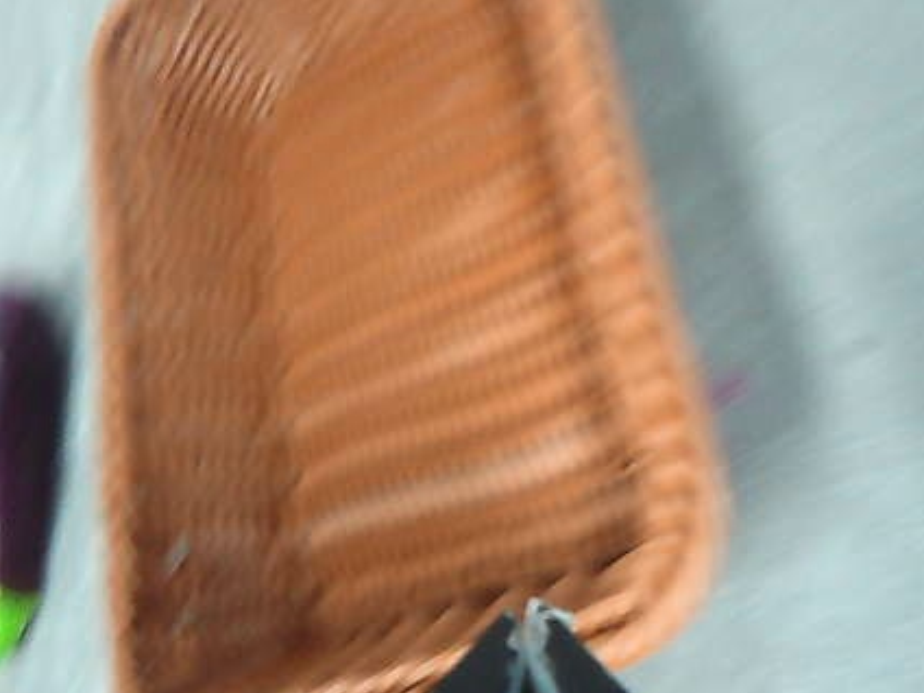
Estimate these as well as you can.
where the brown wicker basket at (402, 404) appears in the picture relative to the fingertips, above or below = above
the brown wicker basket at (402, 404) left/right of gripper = left
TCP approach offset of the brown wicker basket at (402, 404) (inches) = 7.6
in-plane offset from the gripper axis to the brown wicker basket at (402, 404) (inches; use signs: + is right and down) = [-1.8, 1.3]
